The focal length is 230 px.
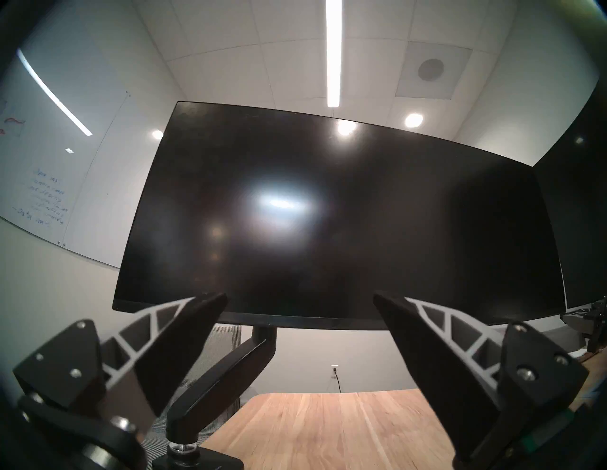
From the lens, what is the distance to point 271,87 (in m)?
2.169

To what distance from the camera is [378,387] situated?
2229 millimetres

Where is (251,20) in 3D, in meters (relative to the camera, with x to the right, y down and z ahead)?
(-0.407, -1.709, 1.572)

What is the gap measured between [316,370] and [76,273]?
7.388 ft

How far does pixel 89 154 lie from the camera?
126.2 centimetres

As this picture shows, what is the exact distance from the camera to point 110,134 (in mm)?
1418

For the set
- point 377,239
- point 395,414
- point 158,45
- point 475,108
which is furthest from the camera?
point 475,108

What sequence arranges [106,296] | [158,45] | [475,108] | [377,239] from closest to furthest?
[377,239], [106,296], [158,45], [475,108]

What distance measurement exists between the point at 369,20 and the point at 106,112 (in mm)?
2082

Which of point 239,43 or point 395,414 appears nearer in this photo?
point 395,414

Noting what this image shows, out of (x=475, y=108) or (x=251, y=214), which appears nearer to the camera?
(x=251, y=214)

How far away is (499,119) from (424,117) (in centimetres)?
81.8

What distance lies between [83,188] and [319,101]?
86.11 inches

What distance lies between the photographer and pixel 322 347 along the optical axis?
7.846 feet

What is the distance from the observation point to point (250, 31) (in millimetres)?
1658

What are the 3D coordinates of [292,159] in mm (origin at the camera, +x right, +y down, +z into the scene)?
(-14, -121, 371)

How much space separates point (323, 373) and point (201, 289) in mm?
2483

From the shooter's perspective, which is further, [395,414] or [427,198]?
[395,414]

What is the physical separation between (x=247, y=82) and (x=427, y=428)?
2687 mm

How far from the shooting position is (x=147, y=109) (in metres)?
1.755

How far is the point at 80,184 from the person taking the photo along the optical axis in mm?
1214

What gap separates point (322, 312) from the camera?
0.283 meters

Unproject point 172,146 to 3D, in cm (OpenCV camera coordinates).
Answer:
(-21.4, -14.4, 35.9)
